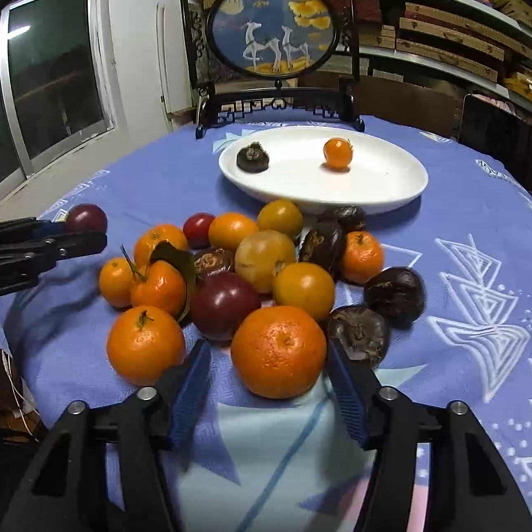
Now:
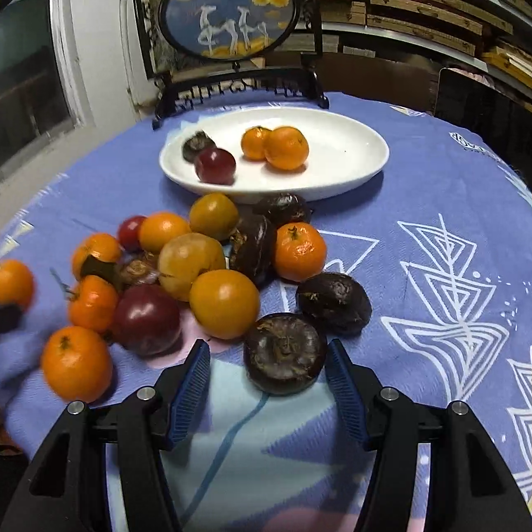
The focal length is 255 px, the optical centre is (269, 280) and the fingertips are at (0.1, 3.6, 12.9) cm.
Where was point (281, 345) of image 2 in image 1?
[354, 331]
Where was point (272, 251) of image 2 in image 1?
[343, 253]
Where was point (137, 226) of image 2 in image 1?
[205, 223]
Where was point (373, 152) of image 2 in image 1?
[413, 176]
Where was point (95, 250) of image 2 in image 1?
[166, 238]
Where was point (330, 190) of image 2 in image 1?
[376, 208]
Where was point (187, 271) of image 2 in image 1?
[266, 262]
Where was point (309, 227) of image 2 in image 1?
[371, 236]
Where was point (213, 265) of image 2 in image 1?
[290, 260]
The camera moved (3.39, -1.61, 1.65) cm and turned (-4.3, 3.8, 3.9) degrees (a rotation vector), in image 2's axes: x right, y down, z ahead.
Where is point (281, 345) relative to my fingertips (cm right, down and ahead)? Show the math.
Match in image 1: (354, 331)
Lens distortion: too large to triangulate
Depth ≈ 11.6 cm
Right of the camera = (x − centre x) × depth ÷ focal length = (281 − 269) × 11.6 ÷ 255 = 0.5 cm
Down from the camera = (y − centre y) × depth ÷ focal length = (345 − 280) × 11.6 ÷ 255 = 3.0 cm
Offset = (right, down, depth) − fingertips = (0.5, 3.0, 11.6) − (0.1, 3.6, 12.9) = (0.4, -0.6, -1.3) cm
Would closing now pinch that exact spot? yes
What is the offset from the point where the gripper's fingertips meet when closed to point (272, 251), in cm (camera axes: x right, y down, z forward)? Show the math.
Match in image 1: (343, 253)
Lens distortion: small
Without the rotation = (343, 253) rotated by (4.3, -3.8, -3.9) degrees = (323, 230)
Shift in x = 323 − 272 = 51 px
Pixels from centre = 323 − 269 = 54 px
Depth = (focal length × move right − pixels from centre × move ahead) ÷ shift = (255 × 3.39 − 54 × 1.65) ÷ 51 = (864.45 − 89.1) ÷ 51 = 775.35 ÷ 51 = 15.2 cm
Right of the camera = (x − centre x) × depth ÷ focal length = (272 − 269) × 15.2 ÷ 255 = 0.2 cm
Down from the camera = (y − centre y) × depth ÷ focal length = (251 − 280) × 15.2 ÷ 255 = -1.7 cm
Offset = (right, down, depth) − fingertips = (0.2, -1.7, 15.2) − (0.1, 3.6, 12.9) = (0.1, -5.3, 2.3) cm
Would closing now pinch that exact spot? no
